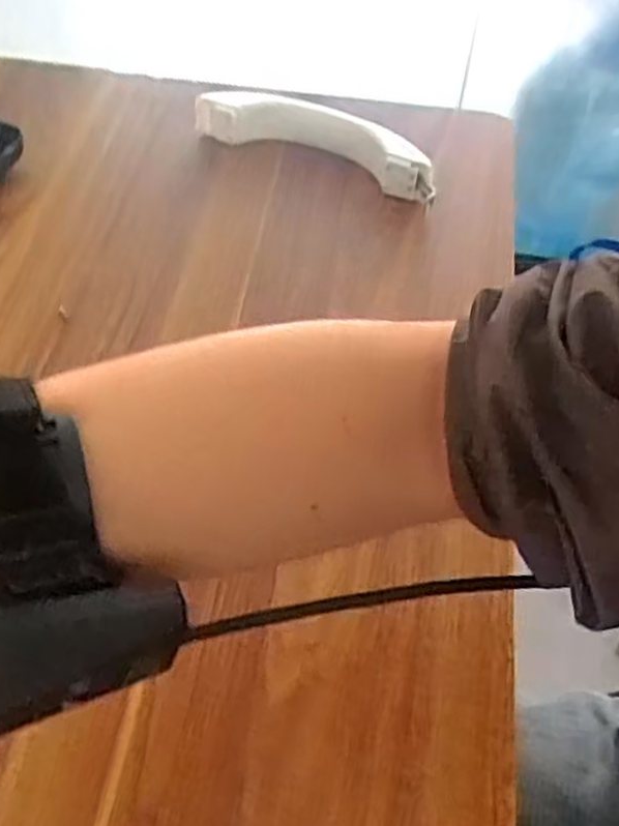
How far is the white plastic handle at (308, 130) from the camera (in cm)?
63.5
